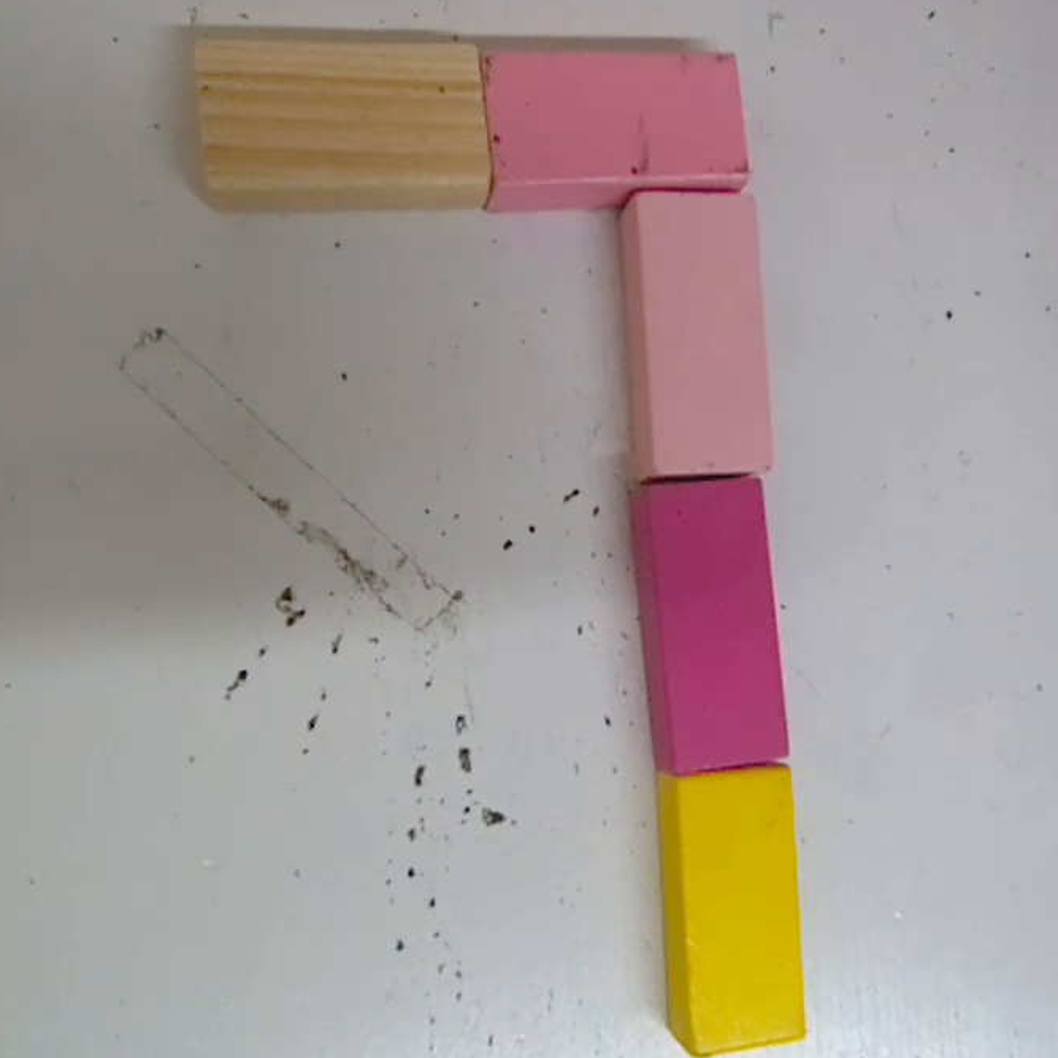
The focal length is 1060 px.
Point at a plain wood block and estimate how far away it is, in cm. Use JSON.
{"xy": [340, 121], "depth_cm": 22.4}
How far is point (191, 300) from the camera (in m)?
0.229
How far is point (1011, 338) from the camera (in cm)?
27.4
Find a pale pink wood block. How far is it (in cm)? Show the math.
Position in the image: (700, 333)
Opposite edges: (687, 192), (703, 477)
Apparent size = √((703 - 687)² + (477 - 192)²) = 285 px
Actual size ≈ 6.1 cm
Distance = focal length × actual size / apparent size = 1060 × 6.1 / 285 = 22.7 cm
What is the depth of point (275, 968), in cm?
22.6
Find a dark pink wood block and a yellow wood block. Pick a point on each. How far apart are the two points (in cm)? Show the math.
Dark pink wood block: pixel (711, 622), depth ≈ 23.8 cm
Yellow wood block: pixel (733, 906), depth ≈ 23.6 cm
Gap across the image ≈ 5.9 cm
Depth gap = 23.8 - 23.6 = 0.2 cm
Distance = √(gap across the image² + depth gap²) = √(5.9² + 0.2²) = 5.9 cm
